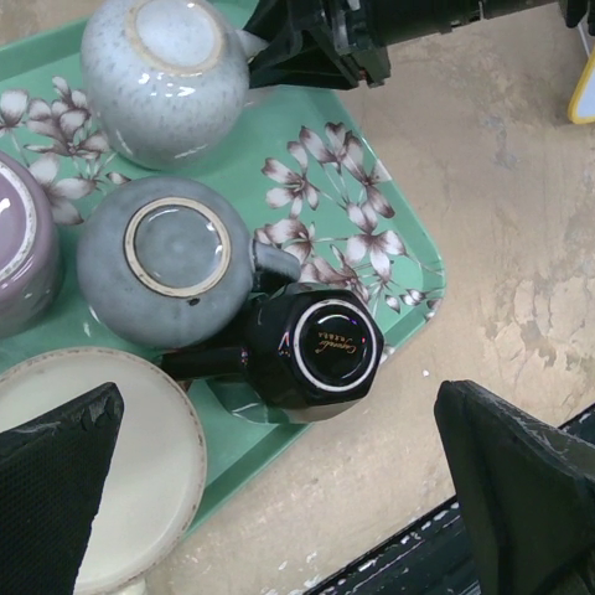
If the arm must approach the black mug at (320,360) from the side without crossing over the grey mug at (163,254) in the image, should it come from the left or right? Right.
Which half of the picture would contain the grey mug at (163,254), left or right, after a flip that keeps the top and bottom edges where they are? Right.
